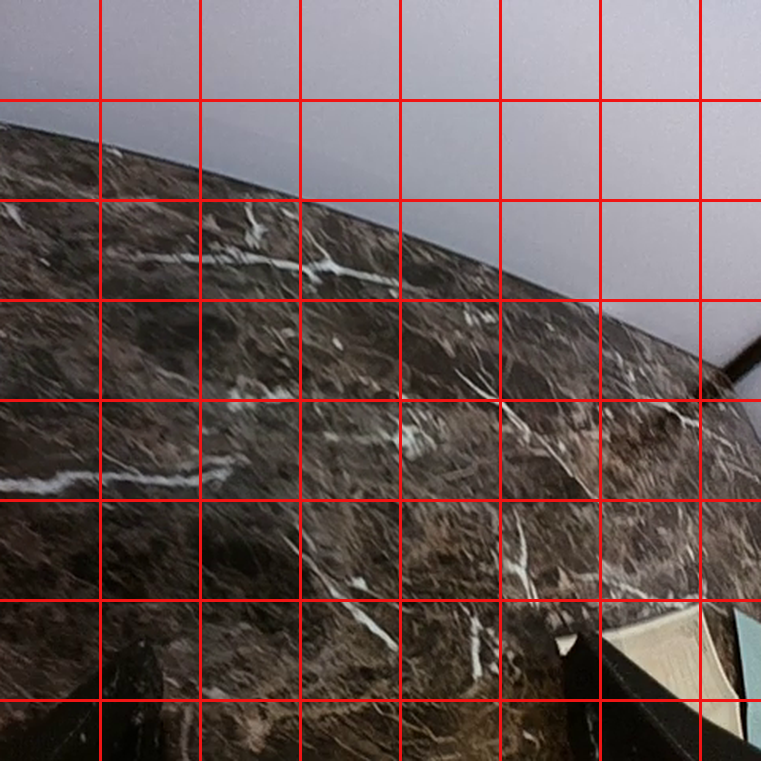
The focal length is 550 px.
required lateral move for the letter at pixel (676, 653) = right
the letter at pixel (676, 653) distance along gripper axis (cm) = 16.9
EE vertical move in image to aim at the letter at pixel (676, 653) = down
